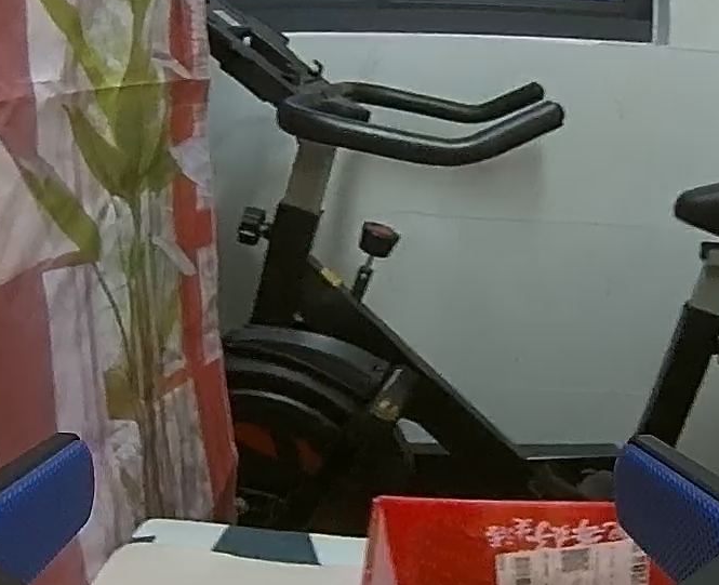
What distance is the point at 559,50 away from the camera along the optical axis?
124.9 cm

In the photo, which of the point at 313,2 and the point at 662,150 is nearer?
the point at 662,150

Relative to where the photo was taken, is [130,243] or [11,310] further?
[130,243]

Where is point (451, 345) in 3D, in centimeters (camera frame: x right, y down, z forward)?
(16.1, 9.3, 141.5)

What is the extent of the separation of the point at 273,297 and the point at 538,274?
19.04 inches

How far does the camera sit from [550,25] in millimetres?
1335

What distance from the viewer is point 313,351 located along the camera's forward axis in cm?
112.6

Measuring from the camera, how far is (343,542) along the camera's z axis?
2.613 ft

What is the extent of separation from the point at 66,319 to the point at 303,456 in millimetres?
602

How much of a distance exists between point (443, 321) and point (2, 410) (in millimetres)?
948

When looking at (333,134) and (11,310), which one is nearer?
(11,310)

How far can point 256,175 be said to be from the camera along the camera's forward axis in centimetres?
137.0

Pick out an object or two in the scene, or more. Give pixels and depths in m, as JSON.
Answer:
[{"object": "exercise bike", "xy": [344, 309], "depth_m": 1.125}]

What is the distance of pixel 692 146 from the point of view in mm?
1254

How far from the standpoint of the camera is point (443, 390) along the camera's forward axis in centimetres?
114.2

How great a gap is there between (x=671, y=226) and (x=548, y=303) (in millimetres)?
251

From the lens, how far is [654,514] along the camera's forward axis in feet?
0.390

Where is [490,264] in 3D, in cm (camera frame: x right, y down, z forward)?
(22.3, -4.7, 136.8)
